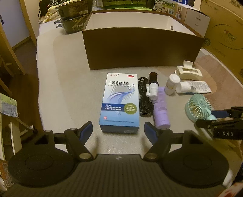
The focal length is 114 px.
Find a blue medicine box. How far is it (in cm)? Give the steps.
Position in the image: (120, 101)
Opposite edges: (102, 102), (139, 104)
Size in the image = √((139 − 102)² + (104 − 102)²) = 37 px
Physical size ≈ 6.4 cm
Depth = focal length × physical size / size in the image = 114 × 6.4 / 37 = 19.7 cm
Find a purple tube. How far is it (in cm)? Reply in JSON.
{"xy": [161, 109], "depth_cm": 20.4}
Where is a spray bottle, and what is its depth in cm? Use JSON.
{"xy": [152, 86], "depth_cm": 23.0}
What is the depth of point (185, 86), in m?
0.240
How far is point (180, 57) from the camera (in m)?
0.290
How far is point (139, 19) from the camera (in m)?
0.393
